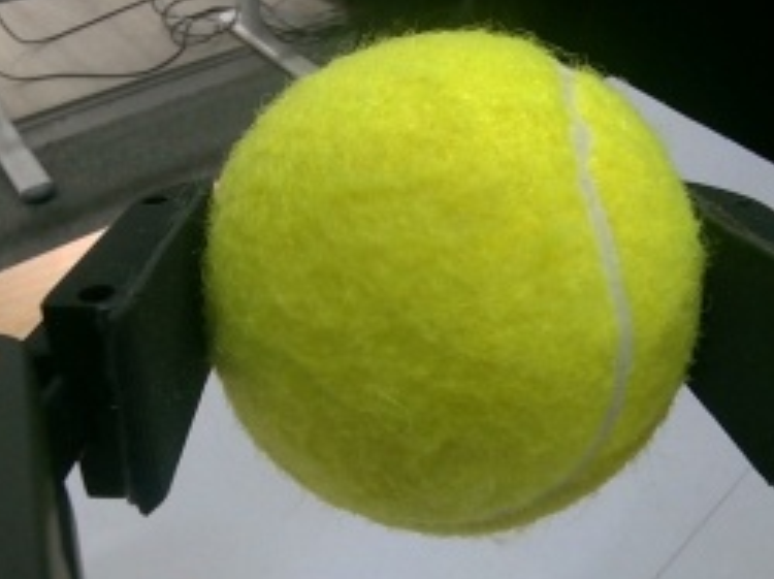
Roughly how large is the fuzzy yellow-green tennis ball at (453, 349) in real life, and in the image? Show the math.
Actual size ≈ 6.8 cm
Endpoints: (453, 32), (453, 534)
Apparent size = 534 - 32 = 502 px
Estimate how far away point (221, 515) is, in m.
0.321
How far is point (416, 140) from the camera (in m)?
0.079
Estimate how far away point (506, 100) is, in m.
0.081
